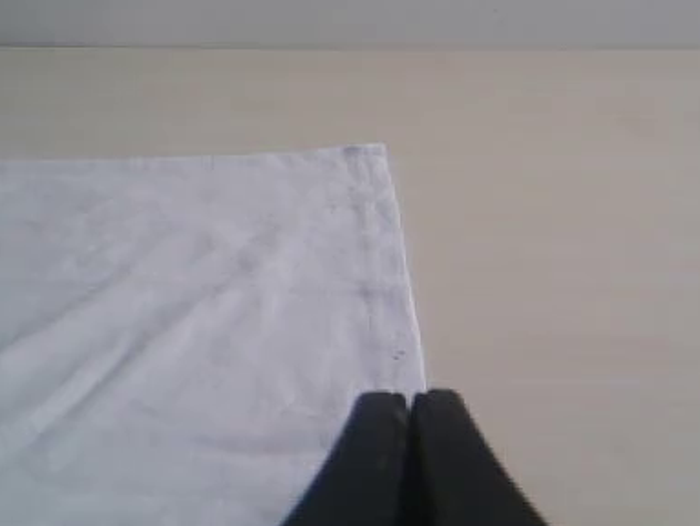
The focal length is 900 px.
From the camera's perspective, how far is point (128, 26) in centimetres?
67.8

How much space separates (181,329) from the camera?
1.355ft

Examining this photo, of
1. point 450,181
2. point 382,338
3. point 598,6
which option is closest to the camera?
point 382,338

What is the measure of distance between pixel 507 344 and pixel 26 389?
0.204m

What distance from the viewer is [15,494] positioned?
0.341 meters

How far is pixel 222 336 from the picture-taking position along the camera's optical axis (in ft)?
1.340

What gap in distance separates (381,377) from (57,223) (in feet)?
0.665

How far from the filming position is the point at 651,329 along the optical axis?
41.2cm

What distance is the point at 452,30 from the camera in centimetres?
67.2

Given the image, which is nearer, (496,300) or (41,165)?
(496,300)

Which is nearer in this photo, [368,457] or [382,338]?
[368,457]

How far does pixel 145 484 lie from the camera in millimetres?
343

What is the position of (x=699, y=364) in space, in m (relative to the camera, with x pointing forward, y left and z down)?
(0.393, -0.153, 0.045)

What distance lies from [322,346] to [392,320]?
36 mm

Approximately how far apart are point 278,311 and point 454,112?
0.765 feet

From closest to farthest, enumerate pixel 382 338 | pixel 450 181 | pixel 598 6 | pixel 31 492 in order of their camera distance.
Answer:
pixel 31 492, pixel 382 338, pixel 450 181, pixel 598 6

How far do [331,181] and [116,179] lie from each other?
0.122 meters

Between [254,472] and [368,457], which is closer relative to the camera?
[368,457]

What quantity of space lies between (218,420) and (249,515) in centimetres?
4.9

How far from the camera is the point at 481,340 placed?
40.6 cm

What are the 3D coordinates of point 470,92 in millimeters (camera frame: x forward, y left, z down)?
(615, -84, -119)

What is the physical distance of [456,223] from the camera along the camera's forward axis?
483 millimetres

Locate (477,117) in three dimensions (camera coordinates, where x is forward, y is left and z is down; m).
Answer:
(0.585, -0.084, -0.096)
